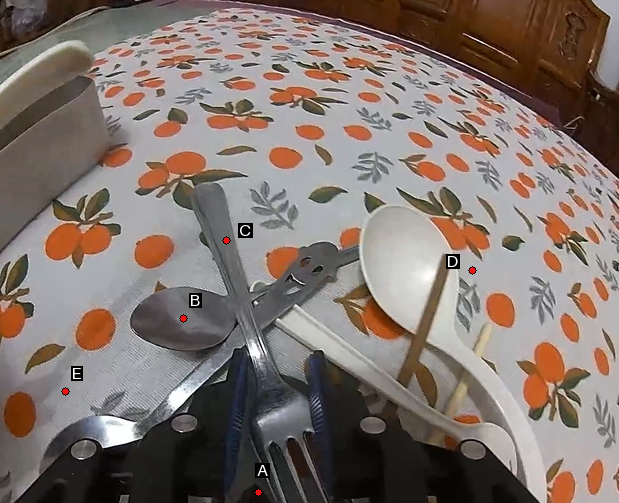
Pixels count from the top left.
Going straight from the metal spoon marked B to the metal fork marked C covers 4.7 centimetres.
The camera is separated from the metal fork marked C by 15.9 centimetres.
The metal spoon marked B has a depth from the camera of 12.6 centimetres.
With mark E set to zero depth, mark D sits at 7.0 centimetres.
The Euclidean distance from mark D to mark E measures 21.3 centimetres.
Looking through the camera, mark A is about 9.5 centimetres away.
